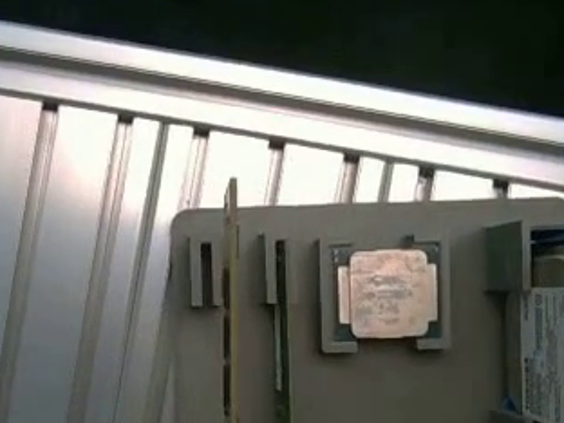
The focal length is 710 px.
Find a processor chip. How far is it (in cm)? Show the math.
Pixel: (393, 300)
Endpoints: (349, 293), (436, 293)
Size in the image = 436 - 349 = 87 px
True size ≈ 4.3 cm
Distance = focal length · true size / size in the image = 710 · 4.3 / 87 = 35.1 cm
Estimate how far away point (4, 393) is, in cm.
37.3
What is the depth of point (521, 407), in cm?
34.4
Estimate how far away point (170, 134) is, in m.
0.371
